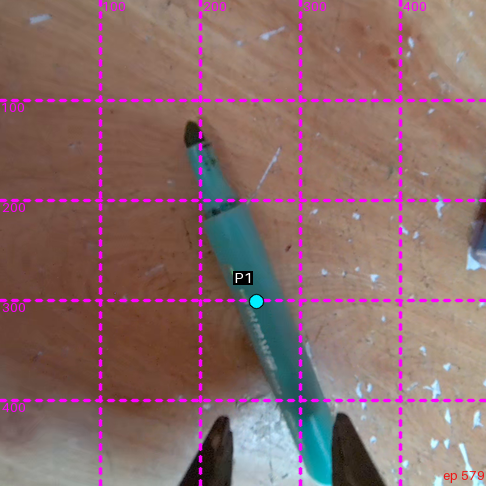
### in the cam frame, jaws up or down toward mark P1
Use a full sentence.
Seen from the hand camera, aiming at mark P1 calls for a shift up.

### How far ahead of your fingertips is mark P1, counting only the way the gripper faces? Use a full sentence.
For the fingertips to be even with mark P1, the arm must advance 0.8 inches.

